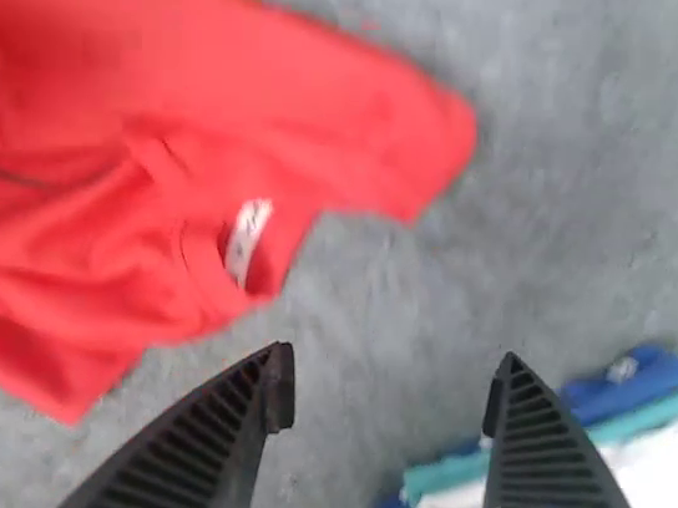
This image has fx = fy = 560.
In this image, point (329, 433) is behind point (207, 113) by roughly 1.7 inches.
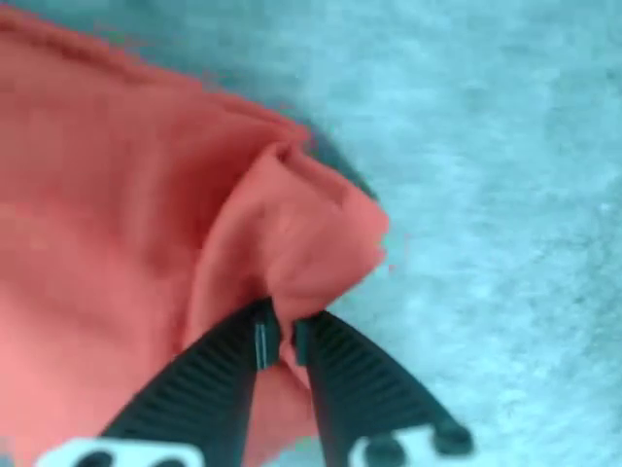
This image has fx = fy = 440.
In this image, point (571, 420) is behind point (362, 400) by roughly 3.4 inches.
